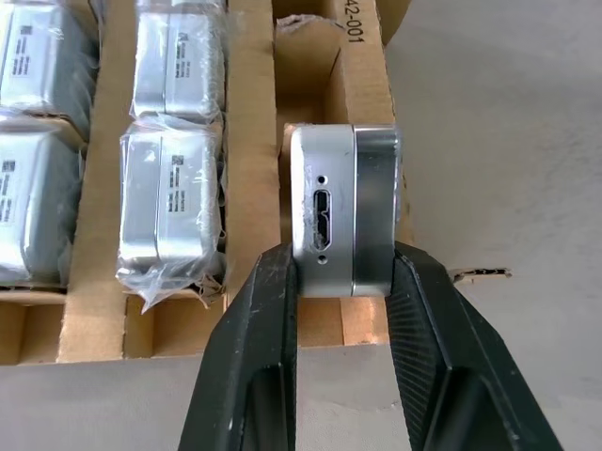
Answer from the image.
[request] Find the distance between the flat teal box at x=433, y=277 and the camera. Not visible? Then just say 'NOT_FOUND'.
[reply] NOT_FOUND
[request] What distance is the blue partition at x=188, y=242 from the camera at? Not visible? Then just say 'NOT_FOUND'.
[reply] NOT_FOUND
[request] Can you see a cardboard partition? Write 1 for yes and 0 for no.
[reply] 1
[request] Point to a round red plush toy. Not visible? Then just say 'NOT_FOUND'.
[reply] NOT_FOUND
